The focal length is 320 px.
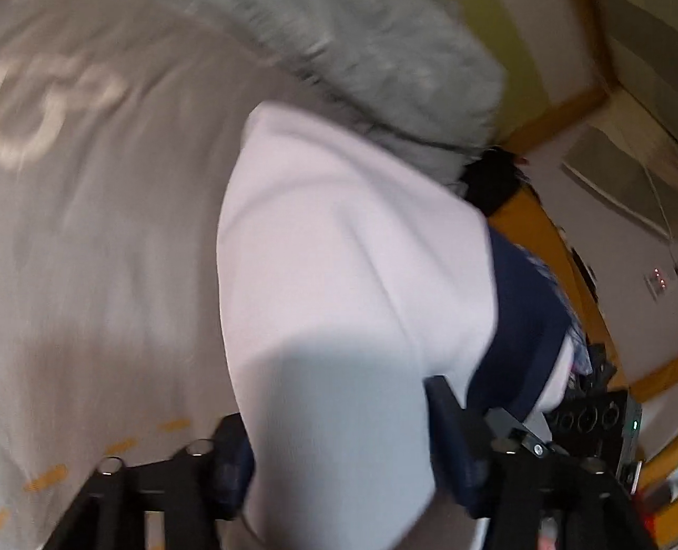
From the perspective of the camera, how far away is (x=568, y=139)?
97.7cm

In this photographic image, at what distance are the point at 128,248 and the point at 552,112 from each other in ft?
4.60

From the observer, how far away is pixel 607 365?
0.57 meters

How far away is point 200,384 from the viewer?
0.425ft

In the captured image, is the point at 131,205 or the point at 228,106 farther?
the point at 228,106

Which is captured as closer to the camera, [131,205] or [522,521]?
[522,521]

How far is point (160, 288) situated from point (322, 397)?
0.330ft

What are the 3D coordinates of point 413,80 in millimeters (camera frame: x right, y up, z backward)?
(127, 345, -484)

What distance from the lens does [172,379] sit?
4.77 inches

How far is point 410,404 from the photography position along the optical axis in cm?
9.3

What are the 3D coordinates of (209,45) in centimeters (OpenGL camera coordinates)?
(-16.6, 29.7, -31.2)

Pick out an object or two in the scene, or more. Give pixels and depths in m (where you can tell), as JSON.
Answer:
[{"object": "crumpled grey duvet", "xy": [376, 55], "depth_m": 0.456}, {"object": "grey bedsheet", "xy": [61, 265]}]

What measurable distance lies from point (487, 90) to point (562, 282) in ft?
1.75

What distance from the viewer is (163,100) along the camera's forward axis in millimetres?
216

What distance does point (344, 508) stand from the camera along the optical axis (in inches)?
2.95

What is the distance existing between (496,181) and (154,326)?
95.6 centimetres

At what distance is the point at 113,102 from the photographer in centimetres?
17.1

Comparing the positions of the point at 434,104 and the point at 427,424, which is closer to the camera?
the point at 427,424
